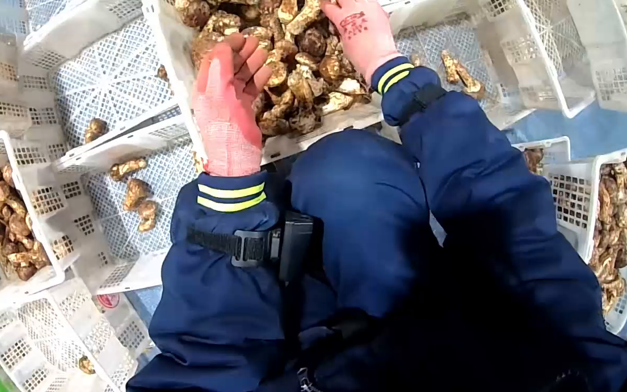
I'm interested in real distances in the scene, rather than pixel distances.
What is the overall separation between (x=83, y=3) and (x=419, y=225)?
855 millimetres

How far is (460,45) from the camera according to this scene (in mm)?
787

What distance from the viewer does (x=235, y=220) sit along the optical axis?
0.285 meters

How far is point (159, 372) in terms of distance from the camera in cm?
26.4

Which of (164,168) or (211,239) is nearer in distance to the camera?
(211,239)

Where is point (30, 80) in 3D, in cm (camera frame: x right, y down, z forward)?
(-81.4, -31.3, 62.3)

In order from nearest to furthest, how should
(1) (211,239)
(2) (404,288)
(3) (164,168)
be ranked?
1. (1) (211,239)
2. (2) (404,288)
3. (3) (164,168)

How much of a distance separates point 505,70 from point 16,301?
1443mm

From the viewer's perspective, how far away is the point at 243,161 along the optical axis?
11.74 inches

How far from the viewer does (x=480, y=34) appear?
77.2 cm

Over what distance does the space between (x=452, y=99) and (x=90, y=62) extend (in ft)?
2.930

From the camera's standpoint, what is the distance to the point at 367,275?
0.372m

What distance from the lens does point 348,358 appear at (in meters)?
0.254

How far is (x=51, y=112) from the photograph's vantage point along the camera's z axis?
0.704m

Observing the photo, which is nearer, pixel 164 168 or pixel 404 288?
pixel 404 288

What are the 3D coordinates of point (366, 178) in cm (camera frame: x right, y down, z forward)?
(5.9, -1.8, 35.6)

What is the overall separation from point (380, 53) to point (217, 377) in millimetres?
431

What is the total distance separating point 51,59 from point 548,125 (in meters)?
1.580

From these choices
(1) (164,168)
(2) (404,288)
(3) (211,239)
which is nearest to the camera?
(3) (211,239)

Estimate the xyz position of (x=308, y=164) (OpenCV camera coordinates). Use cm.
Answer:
(-0.7, -3.8, 38.8)

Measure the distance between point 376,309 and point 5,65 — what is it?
3.074ft

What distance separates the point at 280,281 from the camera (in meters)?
0.337
